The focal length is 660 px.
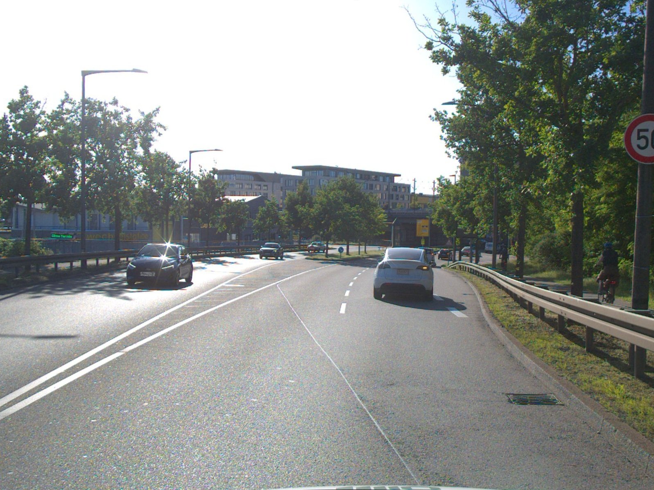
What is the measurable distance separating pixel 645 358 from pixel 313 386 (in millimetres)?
3779

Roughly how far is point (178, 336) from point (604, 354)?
22.3 ft

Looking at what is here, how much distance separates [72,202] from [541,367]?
31.8 metres

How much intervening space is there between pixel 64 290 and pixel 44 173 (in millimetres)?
5496

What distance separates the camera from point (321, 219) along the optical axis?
71.7m

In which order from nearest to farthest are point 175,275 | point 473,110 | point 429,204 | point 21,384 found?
point 21,384 → point 473,110 → point 175,275 → point 429,204

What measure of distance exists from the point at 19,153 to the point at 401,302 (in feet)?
48.4

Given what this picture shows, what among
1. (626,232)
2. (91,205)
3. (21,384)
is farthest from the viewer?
(91,205)

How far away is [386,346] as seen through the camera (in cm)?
1070

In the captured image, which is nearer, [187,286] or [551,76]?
[551,76]

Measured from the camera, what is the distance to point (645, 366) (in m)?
7.34

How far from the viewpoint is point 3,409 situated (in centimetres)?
636

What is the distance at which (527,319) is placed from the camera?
44.6 feet

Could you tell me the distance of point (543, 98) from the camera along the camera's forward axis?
12.8 metres

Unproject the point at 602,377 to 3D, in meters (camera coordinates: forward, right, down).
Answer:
(7.41, 3.14, 1.45)

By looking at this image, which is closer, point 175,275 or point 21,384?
point 21,384

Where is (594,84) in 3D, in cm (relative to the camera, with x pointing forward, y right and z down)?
(1230, 508, -290)

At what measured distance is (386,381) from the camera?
7.88m

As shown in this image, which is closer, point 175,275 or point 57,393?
point 57,393

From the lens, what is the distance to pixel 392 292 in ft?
65.5

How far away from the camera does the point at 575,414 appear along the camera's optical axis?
21.0 feet

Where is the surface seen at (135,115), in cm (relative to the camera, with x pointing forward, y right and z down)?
(3834, -1098, -710)

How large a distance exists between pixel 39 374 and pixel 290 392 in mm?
3061
